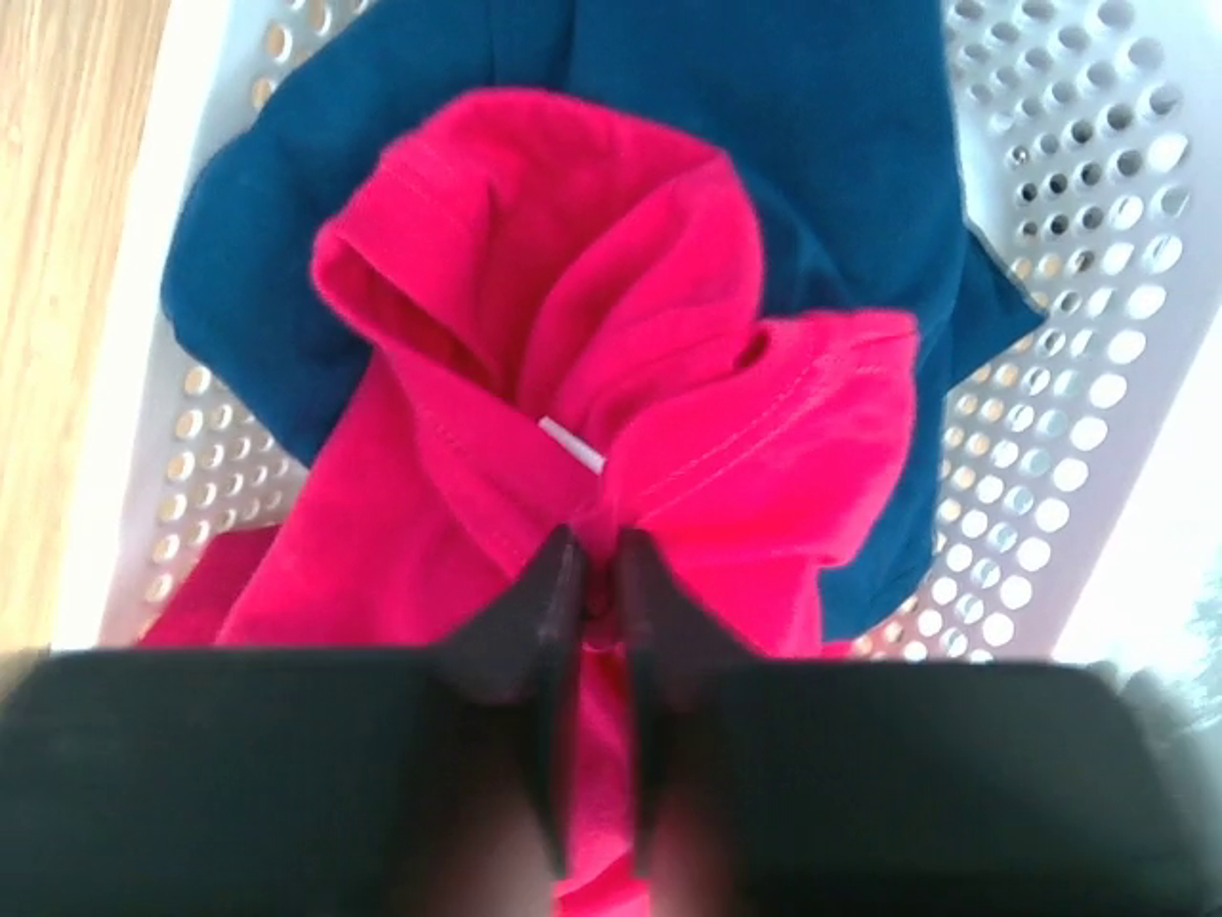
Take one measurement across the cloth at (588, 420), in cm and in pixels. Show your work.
Physical size ≈ 11.7 cm
Edge pixels: (370, 364), (884, 497)
Size in pixels = √((884 - 370)² + (497 - 364)²) = 531 px
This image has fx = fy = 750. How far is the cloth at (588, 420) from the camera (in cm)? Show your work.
Distance from the camera = focal length · physical size / size in pixels = 750 · 11.7 / 531 = 16.5 cm
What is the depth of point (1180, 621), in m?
0.28
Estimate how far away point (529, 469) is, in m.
0.14
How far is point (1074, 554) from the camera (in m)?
0.19
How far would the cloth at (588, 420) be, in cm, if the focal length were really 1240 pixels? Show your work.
Distance from the camera = focal length · physical size / size in pixels = 1240 · 11.7 / 531 = 27.3 cm
